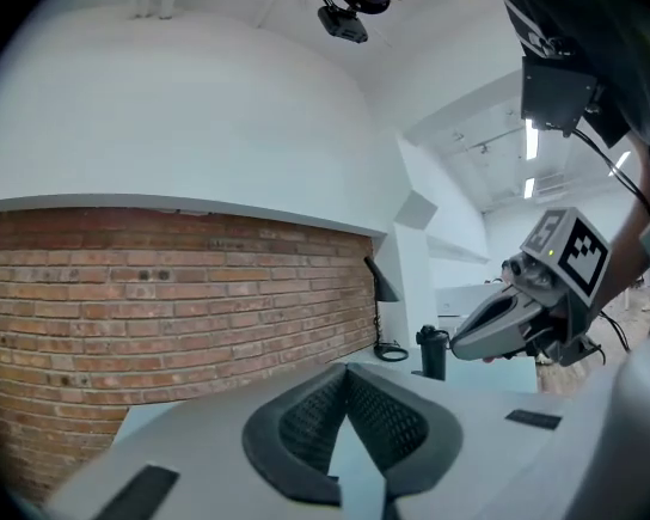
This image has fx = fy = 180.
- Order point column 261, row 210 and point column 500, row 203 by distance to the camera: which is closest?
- point column 261, row 210
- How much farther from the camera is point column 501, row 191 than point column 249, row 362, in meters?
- about 2.48 meters
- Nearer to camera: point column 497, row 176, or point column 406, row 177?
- point column 406, row 177
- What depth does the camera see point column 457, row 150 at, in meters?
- about 2.24 meters
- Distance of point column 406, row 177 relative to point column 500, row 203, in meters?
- about 5.00 meters
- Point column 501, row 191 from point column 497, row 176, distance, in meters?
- about 0.86 meters
